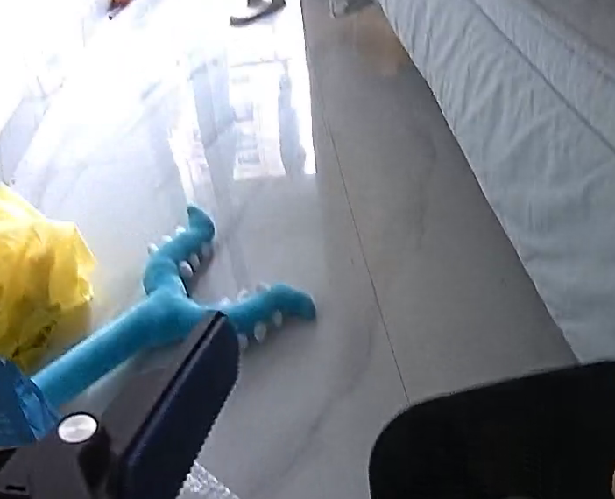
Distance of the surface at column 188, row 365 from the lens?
100 millimetres.
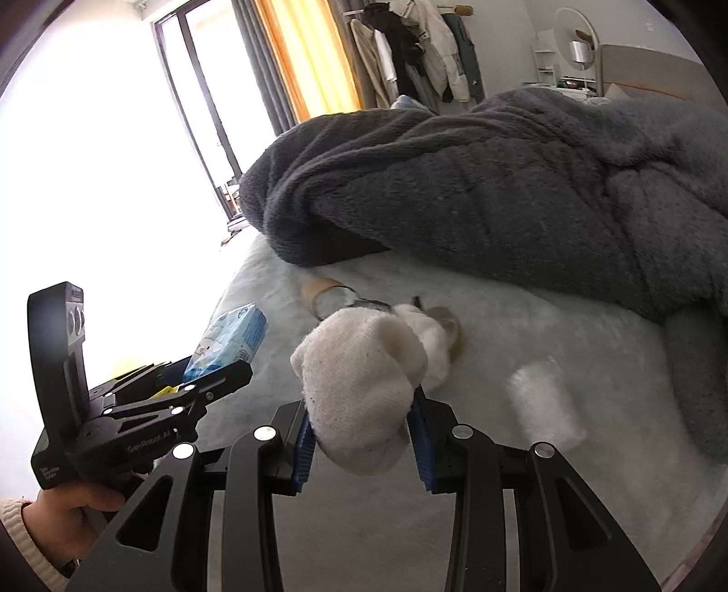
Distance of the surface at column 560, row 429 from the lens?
113 millimetres.
